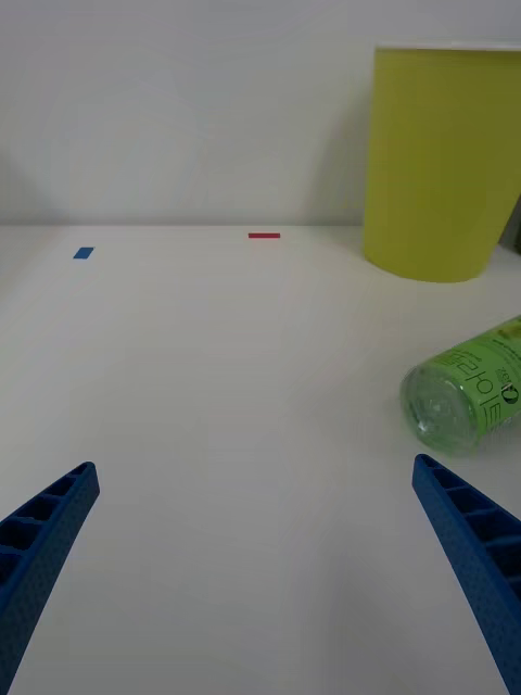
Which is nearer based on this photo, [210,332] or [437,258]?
[210,332]

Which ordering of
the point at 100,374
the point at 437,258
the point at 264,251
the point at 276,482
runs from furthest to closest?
the point at 264,251
the point at 437,258
the point at 100,374
the point at 276,482

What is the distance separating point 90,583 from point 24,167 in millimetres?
582

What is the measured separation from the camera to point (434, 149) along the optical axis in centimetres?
41.9

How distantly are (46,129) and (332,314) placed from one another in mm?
461

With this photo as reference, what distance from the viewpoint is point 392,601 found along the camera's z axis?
219 mm

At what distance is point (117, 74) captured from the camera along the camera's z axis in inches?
20.89

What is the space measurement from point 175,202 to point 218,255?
136 millimetres

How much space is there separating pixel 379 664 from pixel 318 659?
28mm

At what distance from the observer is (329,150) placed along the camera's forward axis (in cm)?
58.5

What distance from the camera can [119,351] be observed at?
388 mm

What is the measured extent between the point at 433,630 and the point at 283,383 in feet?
0.636

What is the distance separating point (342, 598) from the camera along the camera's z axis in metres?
0.220

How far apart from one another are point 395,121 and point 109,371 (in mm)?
373

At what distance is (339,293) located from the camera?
0.478 metres

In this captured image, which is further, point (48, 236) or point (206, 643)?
point (48, 236)

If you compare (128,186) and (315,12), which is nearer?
(315,12)

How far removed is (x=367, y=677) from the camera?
19.3cm

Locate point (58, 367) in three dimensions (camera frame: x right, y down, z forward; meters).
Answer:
(-0.175, 0.015, 0.369)

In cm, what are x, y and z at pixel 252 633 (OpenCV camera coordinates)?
(-0.3, 13.9, 20.7)

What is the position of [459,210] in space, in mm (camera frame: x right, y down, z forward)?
(212, -147, 447)

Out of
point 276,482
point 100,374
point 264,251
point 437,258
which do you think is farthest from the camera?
point 264,251

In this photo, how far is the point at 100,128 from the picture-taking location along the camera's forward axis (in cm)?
56.7
